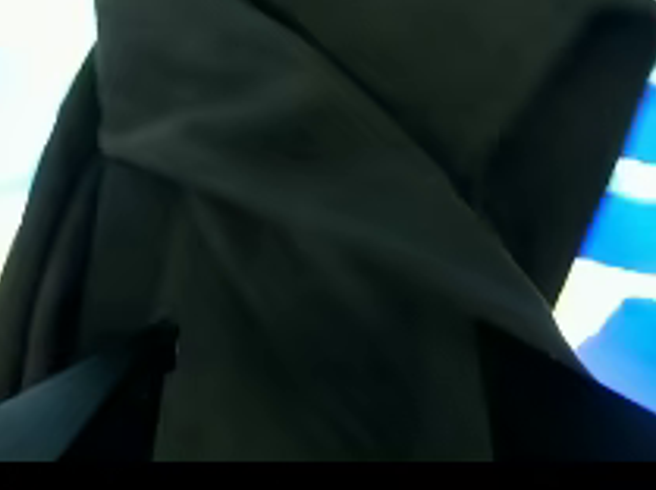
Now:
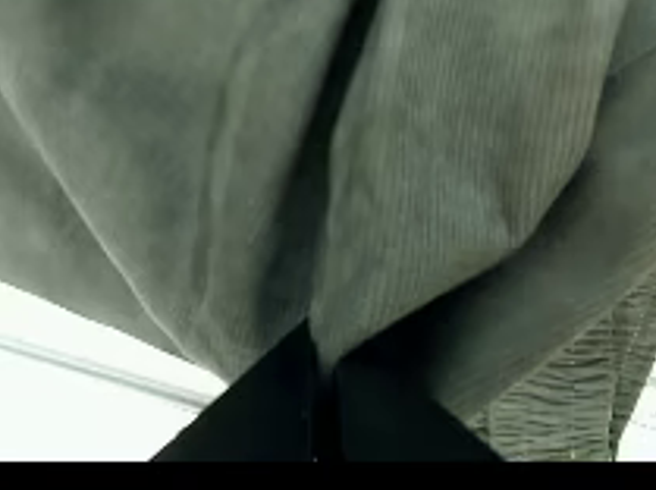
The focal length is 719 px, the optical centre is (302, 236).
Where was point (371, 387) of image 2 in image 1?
on the gripper
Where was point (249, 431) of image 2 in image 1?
on the gripper
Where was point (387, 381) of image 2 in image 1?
on the gripper
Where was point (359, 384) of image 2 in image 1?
on the gripper
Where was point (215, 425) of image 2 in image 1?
on the gripper
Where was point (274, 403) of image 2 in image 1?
on the gripper
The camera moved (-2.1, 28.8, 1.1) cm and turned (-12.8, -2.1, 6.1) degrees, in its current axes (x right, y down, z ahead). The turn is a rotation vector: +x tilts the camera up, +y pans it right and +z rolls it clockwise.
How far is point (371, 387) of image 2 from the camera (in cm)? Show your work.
In image 1: it moves with the camera, so can't triangulate
Depth ≈ 12.8 cm
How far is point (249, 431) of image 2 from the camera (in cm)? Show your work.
In image 1: it moves with the camera, so can't triangulate
Depth ≈ 11.1 cm
